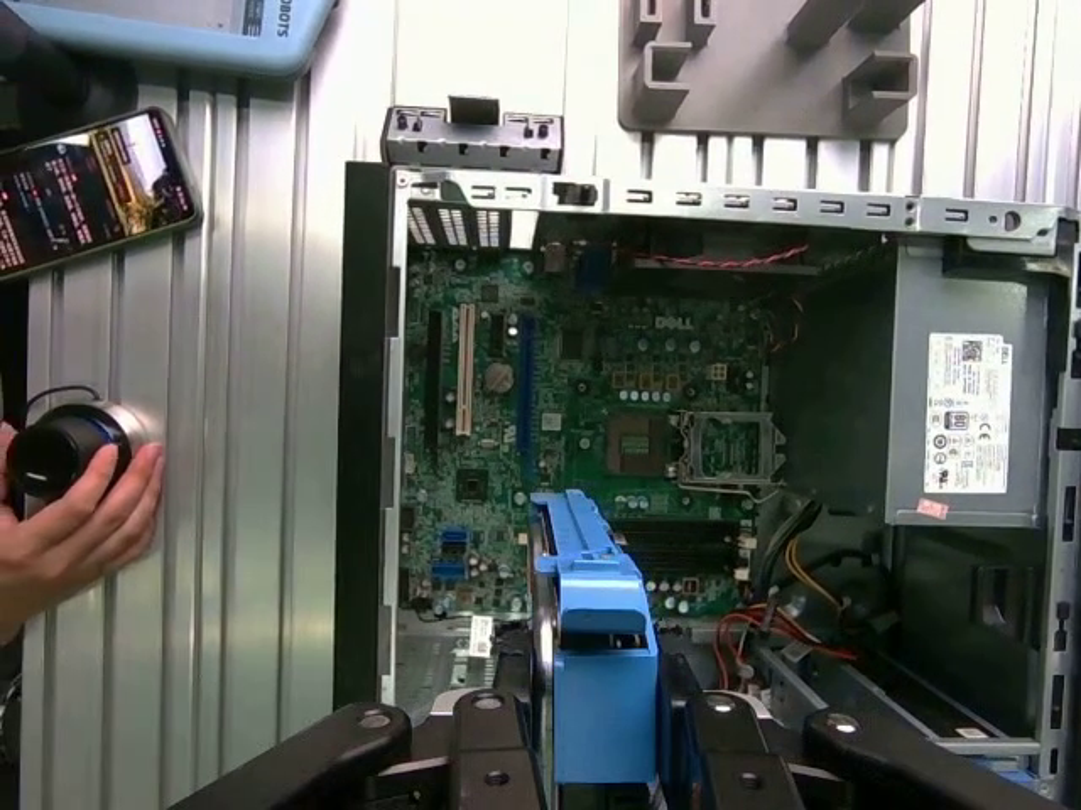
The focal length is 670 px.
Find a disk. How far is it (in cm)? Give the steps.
Position in the image: (595, 674)
Edges: (535, 644), (658, 640)
Apparent span = √((658 − 535)² + (644 − 640)²) = 123 px
Real span ≈ 2.6 cm
Distance from the camera = focal length × real span / apparent span = 670 × 2.6 / 123 = 14.2 cm
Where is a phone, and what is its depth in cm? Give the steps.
Position in the image: (93, 186)
Edges: (68, 134), (103, 249)
Apparent span = √((103 − 68)² + (249 − 134)²) = 120 px
Real span ≈ 7.8 cm
Distance from the camera = focal length × real span / apparent span = 670 × 7.8 / 120 = 43.5 cm
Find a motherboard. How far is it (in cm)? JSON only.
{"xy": [575, 424], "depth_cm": 45.3}
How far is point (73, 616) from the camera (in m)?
0.456
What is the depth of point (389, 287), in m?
0.292
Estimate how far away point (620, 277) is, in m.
0.427
